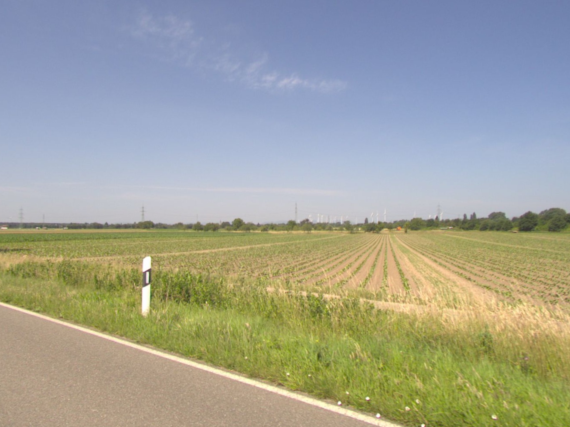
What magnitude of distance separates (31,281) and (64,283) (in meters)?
1.37

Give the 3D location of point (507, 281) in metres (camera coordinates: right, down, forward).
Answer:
(10.77, 3.23, 22.01)

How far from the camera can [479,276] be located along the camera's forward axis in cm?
2395

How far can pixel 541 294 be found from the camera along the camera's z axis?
1668 cm

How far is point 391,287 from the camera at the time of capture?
1810 cm

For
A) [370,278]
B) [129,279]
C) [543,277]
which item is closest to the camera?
[129,279]

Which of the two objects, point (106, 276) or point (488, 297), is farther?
point (488, 297)

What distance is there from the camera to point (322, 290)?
13976 mm

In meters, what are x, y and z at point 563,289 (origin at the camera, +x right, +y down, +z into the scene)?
(11.48, 3.05, 18.91)

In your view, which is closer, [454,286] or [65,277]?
[65,277]

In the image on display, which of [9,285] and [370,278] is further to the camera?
[370,278]

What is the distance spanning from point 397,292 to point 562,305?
476 centimetres

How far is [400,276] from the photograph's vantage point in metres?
23.9

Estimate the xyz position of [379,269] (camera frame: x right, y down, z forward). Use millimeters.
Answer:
(6229, 3611, 29429)

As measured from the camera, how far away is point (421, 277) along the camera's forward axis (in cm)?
2373

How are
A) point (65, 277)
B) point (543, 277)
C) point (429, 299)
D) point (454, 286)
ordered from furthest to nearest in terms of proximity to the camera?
point (543, 277) → point (454, 286) → point (429, 299) → point (65, 277)

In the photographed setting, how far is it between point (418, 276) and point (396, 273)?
1.47 metres

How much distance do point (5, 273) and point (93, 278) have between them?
13.6 feet

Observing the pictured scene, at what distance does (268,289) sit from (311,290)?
5.32 feet

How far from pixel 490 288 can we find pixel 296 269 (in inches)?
447

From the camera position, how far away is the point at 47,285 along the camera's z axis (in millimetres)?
10932

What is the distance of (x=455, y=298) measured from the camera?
14.4m

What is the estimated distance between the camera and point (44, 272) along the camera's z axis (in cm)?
1185
